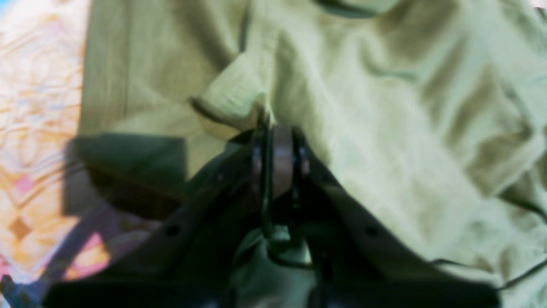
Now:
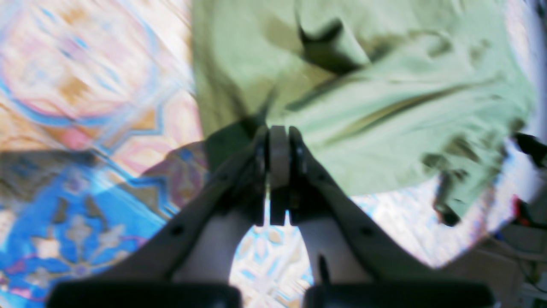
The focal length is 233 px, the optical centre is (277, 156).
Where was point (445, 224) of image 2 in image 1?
out of view
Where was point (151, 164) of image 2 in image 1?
out of view
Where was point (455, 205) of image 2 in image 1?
out of view
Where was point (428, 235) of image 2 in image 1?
out of view
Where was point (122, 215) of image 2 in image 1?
out of view
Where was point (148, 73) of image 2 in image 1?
out of view
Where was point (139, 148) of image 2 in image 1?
out of view
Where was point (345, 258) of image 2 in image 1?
on the gripper
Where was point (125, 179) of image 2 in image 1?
out of view
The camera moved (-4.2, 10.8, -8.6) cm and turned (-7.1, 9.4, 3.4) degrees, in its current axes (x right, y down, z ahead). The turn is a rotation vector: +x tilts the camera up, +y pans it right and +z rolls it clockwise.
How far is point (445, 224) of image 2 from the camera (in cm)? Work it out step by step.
In image 1: out of view, so can't triangulate
Depth by eye ≈ 39.5 cm
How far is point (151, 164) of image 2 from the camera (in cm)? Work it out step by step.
In image 1: out of view, so can't triangulate
Depth by eye ≈ 15.8 cm
